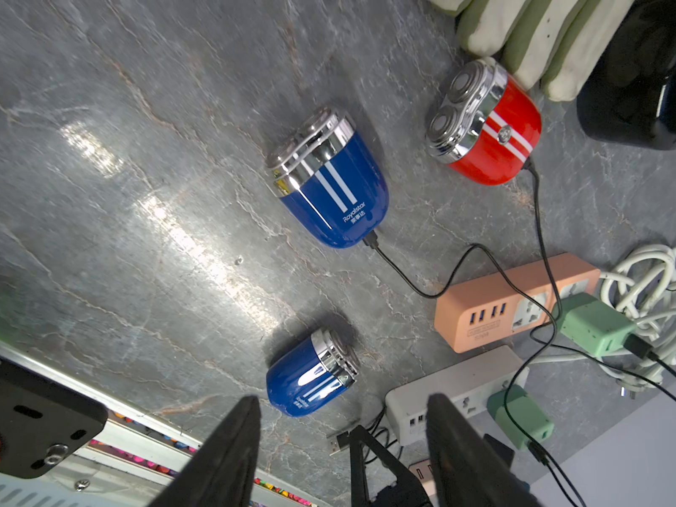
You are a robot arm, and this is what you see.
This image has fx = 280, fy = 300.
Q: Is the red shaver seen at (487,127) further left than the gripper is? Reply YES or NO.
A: NO
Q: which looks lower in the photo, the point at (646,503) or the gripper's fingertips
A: In the photo, the point at (646,503) appears lower than the gripper's fingertips.
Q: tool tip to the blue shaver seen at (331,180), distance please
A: About 100 mm from the blue shaver seen at (331,180).
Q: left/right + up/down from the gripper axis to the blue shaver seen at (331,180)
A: To center the blue shaver seen at (331,180) on the tool axis, the gripper moves 3 mm left and 51 mm up.
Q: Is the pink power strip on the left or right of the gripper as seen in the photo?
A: Right.
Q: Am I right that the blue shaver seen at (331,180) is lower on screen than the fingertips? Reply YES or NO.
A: NO.
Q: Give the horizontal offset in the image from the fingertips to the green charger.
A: About 217 mm right, I think.
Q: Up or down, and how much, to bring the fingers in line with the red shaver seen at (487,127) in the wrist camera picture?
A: Nudge it 73 mm up.
